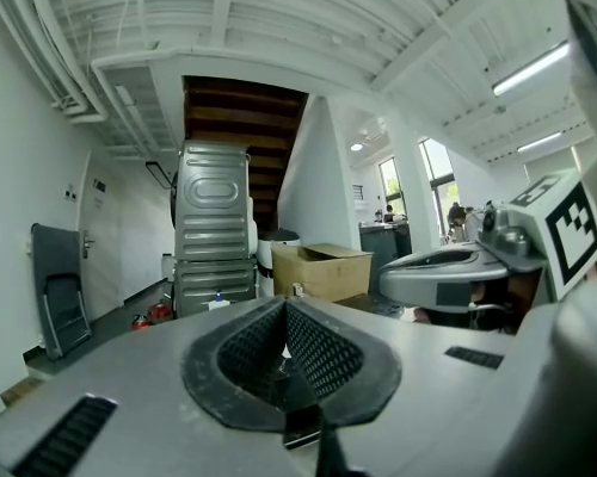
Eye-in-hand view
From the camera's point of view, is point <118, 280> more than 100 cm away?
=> yes
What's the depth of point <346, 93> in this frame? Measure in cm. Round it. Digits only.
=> 138
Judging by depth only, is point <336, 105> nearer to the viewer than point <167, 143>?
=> yes
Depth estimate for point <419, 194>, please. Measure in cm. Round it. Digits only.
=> 159
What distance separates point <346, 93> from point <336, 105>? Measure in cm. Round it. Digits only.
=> 16
